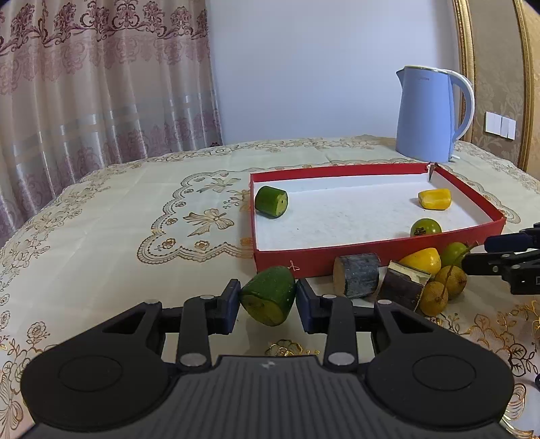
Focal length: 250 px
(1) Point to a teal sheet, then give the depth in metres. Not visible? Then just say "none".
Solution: none
(2) Find a green chunk and give the pixel. Not visible? Then just say "none".
Solution: (268, 295)
(3) Let me know the depth of the red tray @ (377, 252). [metres] No need to be exact. Not visible? Then just say "none".
Solution: 0.20 m
